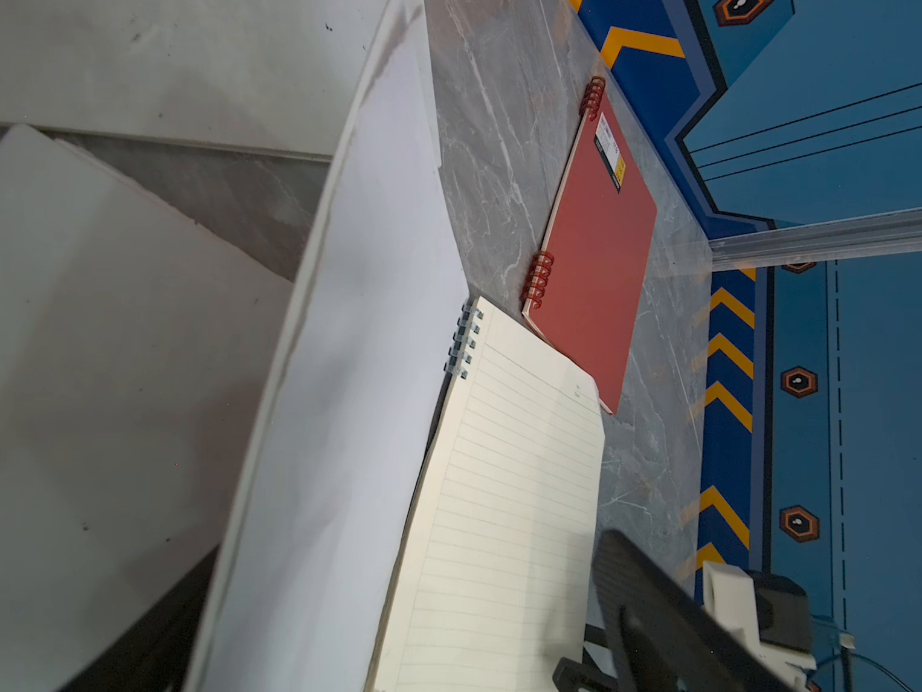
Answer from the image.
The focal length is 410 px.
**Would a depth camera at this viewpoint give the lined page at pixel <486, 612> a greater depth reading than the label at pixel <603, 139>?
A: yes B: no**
B

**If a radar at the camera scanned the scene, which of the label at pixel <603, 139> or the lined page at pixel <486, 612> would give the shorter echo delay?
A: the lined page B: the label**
A

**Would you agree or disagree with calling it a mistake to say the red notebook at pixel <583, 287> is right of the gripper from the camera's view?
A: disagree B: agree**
A

